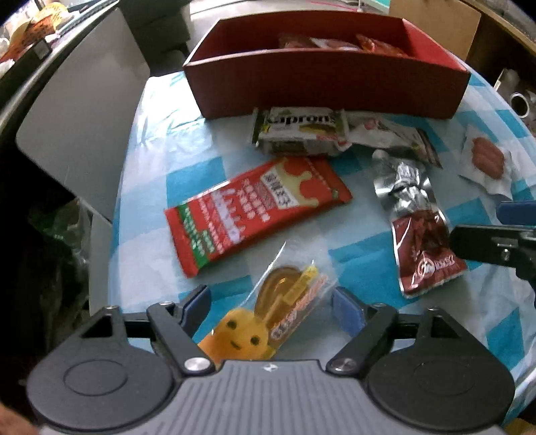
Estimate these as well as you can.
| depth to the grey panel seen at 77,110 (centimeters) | 26.4 |
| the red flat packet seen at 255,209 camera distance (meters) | 0.174 |
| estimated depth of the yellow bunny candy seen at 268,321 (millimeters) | 140 |
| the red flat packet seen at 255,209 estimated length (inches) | 5.2 |
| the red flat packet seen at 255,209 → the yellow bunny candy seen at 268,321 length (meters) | 0.077 |
